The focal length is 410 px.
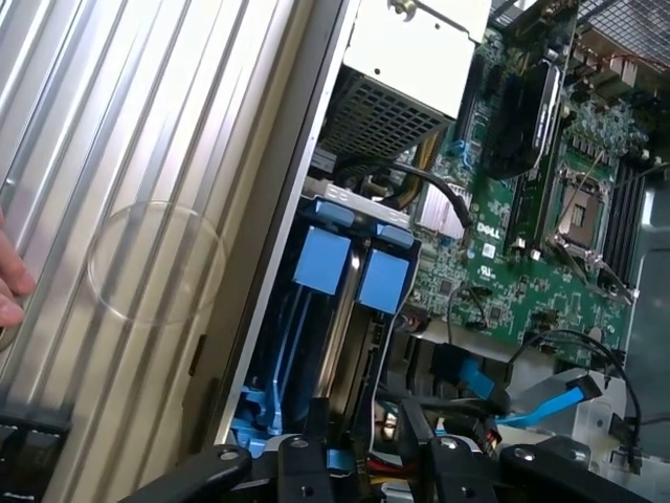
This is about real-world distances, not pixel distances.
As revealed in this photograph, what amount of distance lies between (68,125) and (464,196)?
32.0 centimetres

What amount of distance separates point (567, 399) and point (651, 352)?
220 millimetres

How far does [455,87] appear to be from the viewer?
202 mm

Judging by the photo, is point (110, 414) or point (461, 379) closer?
point (461, 379)

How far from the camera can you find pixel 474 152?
38.4cm

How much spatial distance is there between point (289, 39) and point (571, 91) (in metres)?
0.296

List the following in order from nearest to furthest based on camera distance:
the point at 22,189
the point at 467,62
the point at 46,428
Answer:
1. the point at 467,62
2. the point at 46,428
3. the point at 22,189

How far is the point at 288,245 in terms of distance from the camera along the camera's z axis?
18.9cm

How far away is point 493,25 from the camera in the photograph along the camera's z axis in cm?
39.9

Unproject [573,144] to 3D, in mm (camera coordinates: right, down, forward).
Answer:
(244, -114, 416)

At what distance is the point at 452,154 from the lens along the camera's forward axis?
1.228 feet

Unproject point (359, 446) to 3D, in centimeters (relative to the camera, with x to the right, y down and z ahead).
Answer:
(1.1, 8.0, 17.2)

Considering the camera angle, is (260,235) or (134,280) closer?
(260,235)

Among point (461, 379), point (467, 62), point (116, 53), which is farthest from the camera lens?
point (116, 53)

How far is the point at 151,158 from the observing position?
1.034 feet

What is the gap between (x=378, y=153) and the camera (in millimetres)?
263

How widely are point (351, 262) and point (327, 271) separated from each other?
0.017m

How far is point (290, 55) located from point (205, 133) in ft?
0.342

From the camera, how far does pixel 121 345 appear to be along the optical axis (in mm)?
302

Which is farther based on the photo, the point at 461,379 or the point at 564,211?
the point at 564,211

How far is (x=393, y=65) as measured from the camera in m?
0.192

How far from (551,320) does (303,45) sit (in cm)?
32.4

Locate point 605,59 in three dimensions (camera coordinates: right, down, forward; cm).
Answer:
(27.7, -20.1, 41.6)
